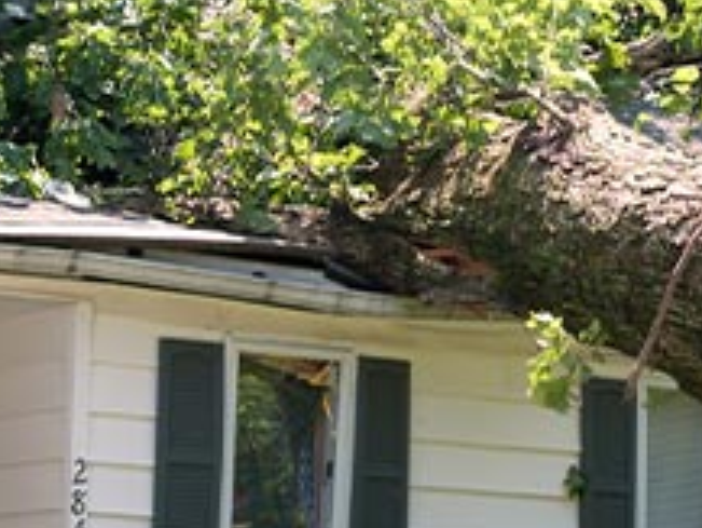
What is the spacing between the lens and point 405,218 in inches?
497

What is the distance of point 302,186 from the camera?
1308 centimetres

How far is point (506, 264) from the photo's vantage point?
37.9 feet

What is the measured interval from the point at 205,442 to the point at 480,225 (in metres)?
2.62

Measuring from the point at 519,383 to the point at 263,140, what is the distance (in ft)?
8.47

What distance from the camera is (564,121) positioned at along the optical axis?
11.0 metres

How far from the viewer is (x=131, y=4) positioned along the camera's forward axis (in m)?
13.6

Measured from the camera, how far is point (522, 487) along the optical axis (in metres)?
14.8

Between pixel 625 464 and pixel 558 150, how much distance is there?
4.40 metres

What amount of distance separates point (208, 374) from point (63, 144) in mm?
1343

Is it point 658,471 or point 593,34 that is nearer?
point 593,34

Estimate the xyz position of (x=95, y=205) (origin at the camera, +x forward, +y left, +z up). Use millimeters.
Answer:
(13928, 1269, 290)

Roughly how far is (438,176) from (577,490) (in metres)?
3.10

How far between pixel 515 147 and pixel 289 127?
62.3 inches

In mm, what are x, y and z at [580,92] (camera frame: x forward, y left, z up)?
(11417, -953, 714)

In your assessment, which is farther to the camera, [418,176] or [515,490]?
[515,490]

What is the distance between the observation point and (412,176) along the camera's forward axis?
41.3 feet

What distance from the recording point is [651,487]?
15.4m

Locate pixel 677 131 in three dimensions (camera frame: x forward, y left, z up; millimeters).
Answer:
(13729, -1635, 667)

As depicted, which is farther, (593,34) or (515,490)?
(515,490)

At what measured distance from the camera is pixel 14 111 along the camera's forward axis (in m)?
14.8
